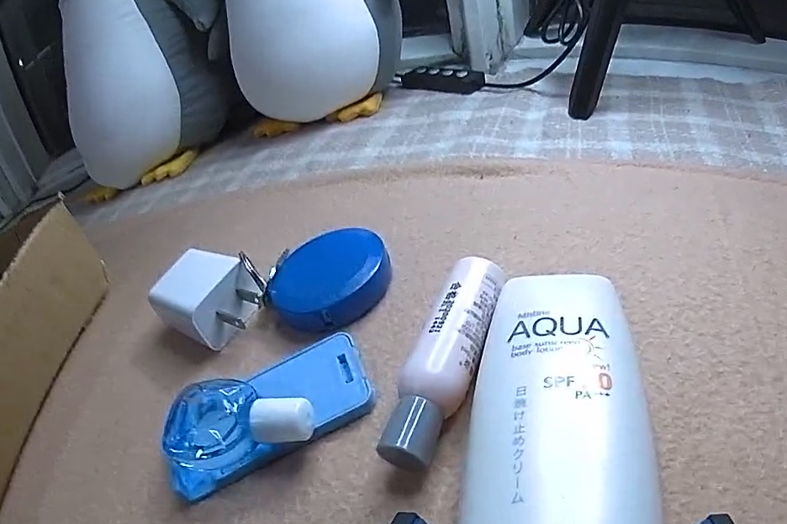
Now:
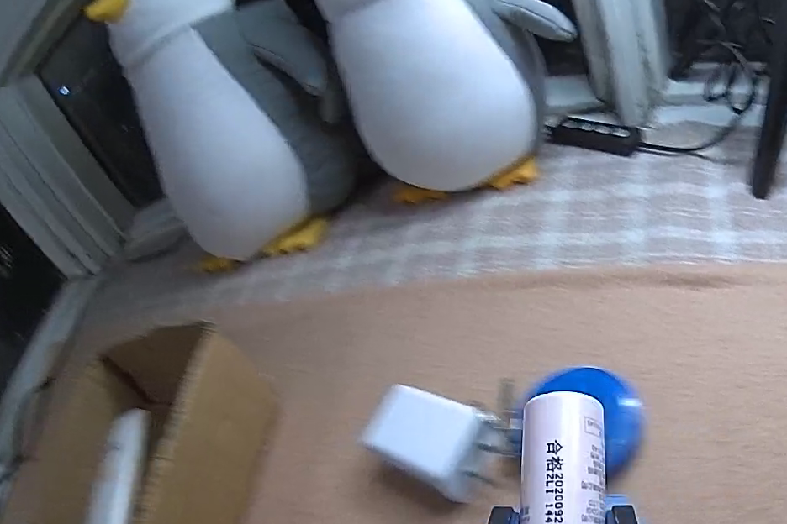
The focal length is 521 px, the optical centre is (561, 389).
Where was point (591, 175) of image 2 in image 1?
[426, 108]
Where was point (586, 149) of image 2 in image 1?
[431, 91]
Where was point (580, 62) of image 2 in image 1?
[445, 21]
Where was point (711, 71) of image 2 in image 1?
[563, 29]
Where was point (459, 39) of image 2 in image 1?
out of view
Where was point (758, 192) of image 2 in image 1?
[577, 114]
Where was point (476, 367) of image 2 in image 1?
[268, 245]
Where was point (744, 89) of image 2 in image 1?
hidden
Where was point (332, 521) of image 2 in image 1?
[115, 378]
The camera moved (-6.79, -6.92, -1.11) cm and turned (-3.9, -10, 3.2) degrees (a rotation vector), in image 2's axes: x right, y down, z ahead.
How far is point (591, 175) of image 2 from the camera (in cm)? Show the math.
Match in image 1: (426, 108)
Lens distortion: too large to triangulate
Estimated depth ≈ 31.4 cm
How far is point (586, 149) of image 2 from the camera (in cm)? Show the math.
Match in image 1: (431, 91)
Lens distortion: too large to triangulate
Estimated depth ≈ 33.4 cm
